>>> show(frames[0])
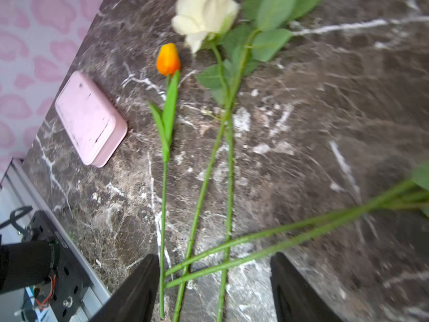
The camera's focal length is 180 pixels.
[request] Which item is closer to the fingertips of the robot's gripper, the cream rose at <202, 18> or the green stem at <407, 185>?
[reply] green stem
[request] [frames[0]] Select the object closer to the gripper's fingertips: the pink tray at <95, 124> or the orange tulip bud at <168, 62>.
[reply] orange tulip bud
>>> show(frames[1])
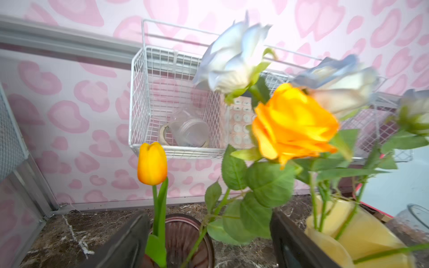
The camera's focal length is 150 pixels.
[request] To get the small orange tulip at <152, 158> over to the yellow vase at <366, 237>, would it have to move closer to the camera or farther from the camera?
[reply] farther
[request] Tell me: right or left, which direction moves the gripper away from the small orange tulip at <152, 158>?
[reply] right
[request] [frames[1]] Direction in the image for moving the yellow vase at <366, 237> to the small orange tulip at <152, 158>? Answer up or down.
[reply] up
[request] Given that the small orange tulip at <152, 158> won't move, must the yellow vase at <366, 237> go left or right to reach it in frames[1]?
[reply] left
